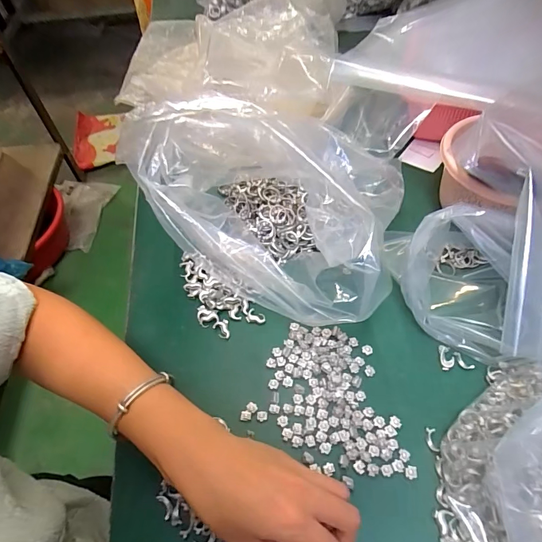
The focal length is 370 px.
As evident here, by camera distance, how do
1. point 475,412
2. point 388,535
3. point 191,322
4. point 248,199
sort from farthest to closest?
1. point 248,199
2. point 191,322
3. point 475,412
4. point 388,535

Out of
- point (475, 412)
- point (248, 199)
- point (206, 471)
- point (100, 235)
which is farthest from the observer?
point (100, 235)

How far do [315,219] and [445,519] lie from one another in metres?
0.26

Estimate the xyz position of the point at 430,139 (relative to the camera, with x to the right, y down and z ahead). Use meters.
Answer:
(0.220, -0.182, 0.533)

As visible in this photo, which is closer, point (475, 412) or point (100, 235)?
point (475, 412)

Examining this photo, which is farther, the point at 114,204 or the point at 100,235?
the point at 114,204

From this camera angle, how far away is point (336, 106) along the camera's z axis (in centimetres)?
52.9

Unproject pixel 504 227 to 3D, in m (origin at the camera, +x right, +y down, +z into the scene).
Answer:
(0.194, -0.036, 0.319)

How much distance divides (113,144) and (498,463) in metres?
1.84

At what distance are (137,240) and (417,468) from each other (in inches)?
14.85

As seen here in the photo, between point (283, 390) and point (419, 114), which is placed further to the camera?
point (419, 114)

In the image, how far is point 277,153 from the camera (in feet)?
1.13

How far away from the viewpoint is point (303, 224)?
16.95 inches

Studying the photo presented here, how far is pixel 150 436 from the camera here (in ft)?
0.85

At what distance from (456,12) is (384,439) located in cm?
56.3

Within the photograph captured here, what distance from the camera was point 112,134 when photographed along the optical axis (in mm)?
1723

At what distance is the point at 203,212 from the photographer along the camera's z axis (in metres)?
0.35

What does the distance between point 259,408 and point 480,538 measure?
7.42 inches

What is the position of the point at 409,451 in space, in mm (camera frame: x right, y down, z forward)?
(115, 151, 312)

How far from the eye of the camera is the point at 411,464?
305 mm

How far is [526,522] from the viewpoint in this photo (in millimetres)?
252

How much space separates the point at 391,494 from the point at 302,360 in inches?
5.09

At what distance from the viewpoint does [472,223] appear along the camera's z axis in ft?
1.08
